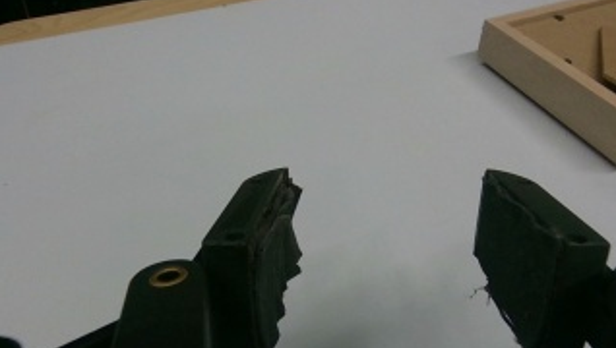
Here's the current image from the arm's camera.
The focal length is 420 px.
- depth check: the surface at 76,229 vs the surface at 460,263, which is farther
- the surface at 76,229
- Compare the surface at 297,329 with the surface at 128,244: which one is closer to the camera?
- the surface at 297,329
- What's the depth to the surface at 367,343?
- 148 mm
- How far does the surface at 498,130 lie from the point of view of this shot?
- 226 mm
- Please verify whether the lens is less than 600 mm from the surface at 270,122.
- yes
